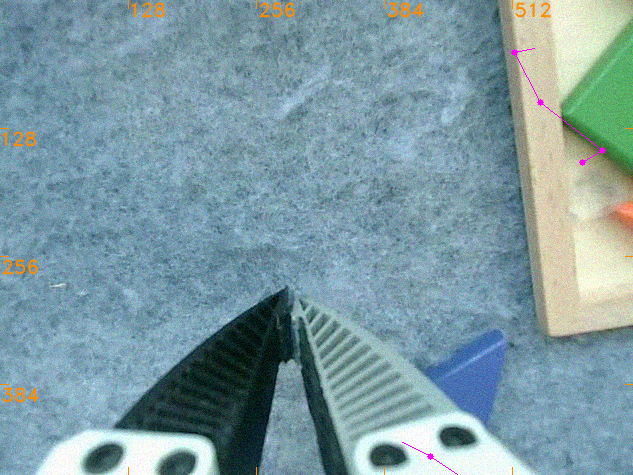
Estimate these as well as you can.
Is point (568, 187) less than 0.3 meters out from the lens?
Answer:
yes
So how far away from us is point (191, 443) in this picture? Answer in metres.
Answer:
0.068 meters
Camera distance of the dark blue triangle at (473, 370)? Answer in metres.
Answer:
0.135 meters
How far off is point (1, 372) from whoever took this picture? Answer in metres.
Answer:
0.159 meters
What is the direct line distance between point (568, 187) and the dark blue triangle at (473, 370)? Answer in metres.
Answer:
0.059 meters
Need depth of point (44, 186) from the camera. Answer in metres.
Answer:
0.142 meters
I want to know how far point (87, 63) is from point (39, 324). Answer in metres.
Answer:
0.088 meters
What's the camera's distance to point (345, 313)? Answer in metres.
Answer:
0.143 meters
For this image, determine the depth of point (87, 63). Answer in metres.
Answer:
0.132 meters
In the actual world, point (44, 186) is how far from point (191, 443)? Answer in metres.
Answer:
0.110 meters
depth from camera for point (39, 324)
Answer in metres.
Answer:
0.153 meters
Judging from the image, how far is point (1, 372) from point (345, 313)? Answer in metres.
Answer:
0.125 meters
